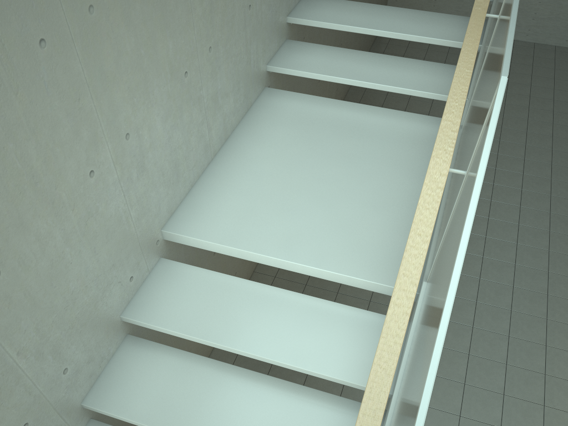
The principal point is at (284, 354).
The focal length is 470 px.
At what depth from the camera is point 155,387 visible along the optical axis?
2507mm

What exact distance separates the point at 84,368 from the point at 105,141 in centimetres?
108

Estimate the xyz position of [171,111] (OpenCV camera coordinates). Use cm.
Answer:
(-60, -130, 252)

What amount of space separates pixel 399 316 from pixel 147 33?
1.76 m

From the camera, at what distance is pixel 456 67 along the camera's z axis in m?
2.25

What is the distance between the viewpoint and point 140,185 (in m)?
2.43

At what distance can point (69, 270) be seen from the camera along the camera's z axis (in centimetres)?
208

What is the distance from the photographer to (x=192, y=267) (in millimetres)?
2793

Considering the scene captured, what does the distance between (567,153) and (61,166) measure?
6.27 meters

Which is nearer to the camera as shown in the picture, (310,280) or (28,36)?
(28,36)

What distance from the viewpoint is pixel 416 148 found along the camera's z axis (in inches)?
127

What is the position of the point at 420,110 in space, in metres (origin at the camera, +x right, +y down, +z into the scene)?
(1.88, -3.36, 6.50)

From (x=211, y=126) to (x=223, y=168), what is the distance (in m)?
0.26

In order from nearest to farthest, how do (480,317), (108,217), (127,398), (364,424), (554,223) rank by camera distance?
1. (364,424)
2. (108,217)
3. (127,398)
4. (480,317)
5. (554,223)

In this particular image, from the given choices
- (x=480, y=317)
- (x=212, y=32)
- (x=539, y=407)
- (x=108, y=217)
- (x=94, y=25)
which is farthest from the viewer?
(x=480, y=317)

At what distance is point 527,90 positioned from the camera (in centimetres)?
682

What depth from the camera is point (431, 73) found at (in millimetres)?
3545

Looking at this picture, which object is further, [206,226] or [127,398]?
[206,226]

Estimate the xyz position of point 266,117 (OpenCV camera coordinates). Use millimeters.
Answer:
(-128, -1736, 3455)

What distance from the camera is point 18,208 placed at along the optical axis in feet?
5.65

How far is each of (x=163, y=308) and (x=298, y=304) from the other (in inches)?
29.5

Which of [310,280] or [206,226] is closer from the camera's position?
[206,226]

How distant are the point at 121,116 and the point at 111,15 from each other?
14.8 inches
